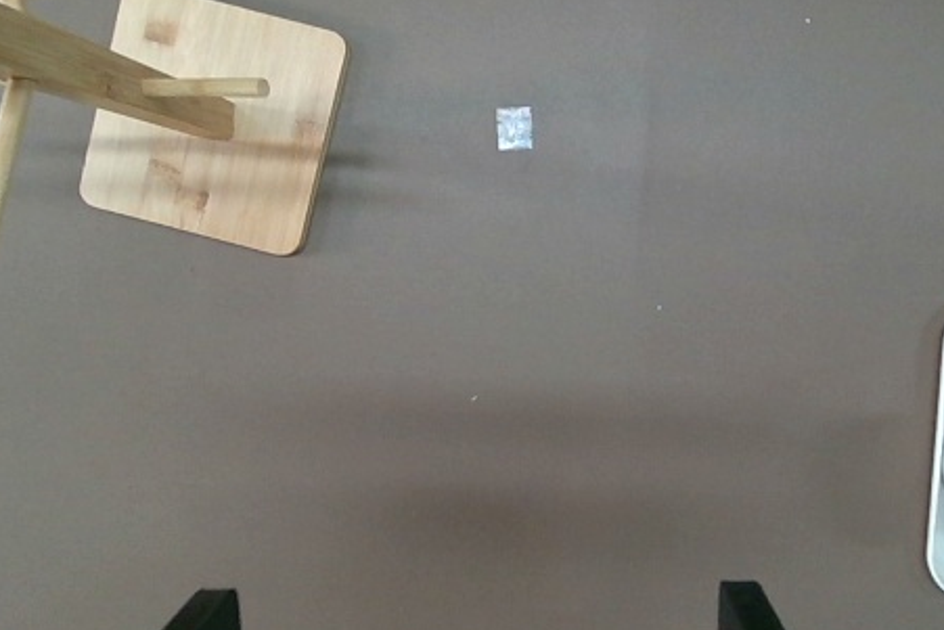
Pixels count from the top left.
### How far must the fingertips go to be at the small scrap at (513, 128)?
About 0.443 m

